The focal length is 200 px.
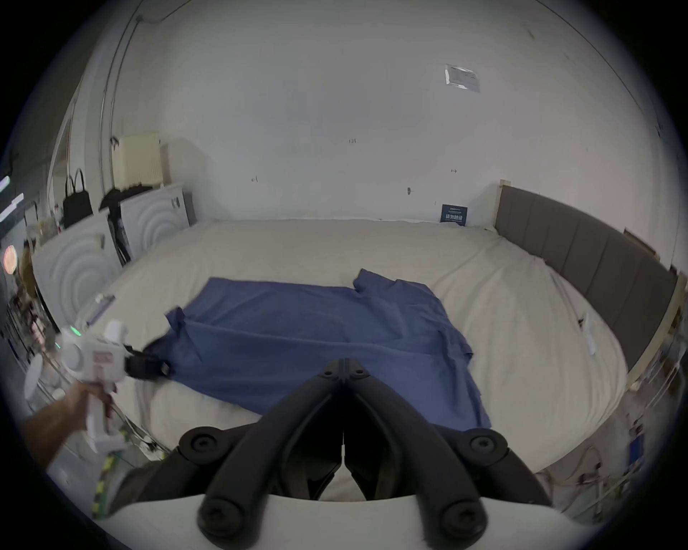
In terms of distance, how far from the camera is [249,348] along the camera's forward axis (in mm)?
334

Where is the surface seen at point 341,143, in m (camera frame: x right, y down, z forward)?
(-0.017, -0.757, 1.007)

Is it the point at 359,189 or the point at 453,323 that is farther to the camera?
the point at 359,189

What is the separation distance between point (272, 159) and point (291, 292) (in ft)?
3.341

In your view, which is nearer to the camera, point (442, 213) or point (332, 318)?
point (332, 318)

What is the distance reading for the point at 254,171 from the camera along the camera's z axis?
1131 millimetres

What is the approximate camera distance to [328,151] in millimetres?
1039

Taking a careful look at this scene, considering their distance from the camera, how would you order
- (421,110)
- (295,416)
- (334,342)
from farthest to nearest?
(421,110), (334,342), (295,416)

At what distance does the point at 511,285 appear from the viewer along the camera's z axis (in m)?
0.500

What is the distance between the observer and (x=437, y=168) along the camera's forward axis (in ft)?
3.303

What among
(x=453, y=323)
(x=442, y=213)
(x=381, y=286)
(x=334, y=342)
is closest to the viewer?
(x=334, y=342)

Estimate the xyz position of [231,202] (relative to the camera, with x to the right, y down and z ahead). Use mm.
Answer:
(-808, -521, 1253)

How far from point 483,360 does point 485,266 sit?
0.417m

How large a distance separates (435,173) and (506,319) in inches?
37.91

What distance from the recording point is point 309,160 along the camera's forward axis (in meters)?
1.075

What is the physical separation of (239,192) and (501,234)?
1682mm

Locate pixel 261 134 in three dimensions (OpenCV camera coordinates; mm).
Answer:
(-515, -881, 1006)

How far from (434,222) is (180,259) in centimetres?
131.0

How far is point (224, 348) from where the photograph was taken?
0.326m

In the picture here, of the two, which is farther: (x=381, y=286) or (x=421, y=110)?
(x=421, y=110)

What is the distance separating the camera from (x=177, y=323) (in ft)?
1.154

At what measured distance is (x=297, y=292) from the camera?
0.491 meters

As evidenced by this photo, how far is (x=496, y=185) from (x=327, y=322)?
1332 mm
